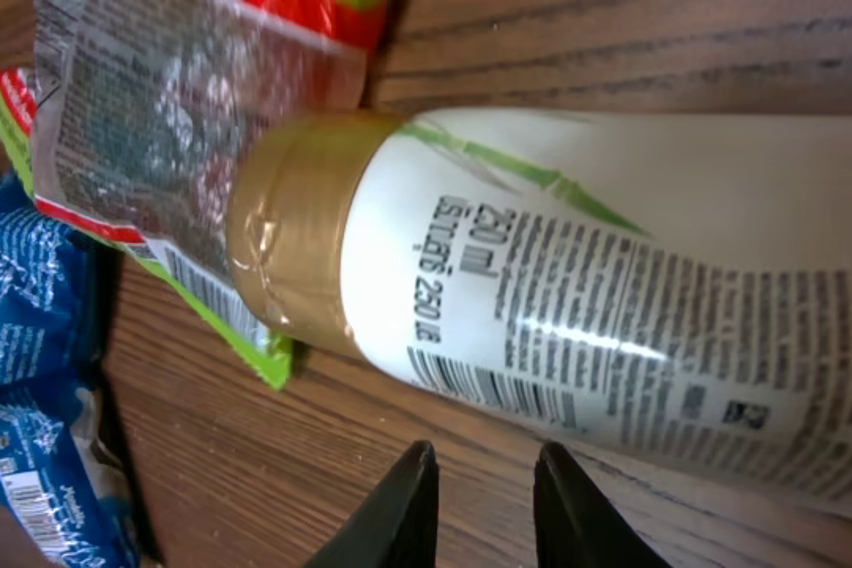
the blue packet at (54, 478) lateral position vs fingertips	left 171 millimeters
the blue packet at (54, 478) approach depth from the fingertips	78 millimeters
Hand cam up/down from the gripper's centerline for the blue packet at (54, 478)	down
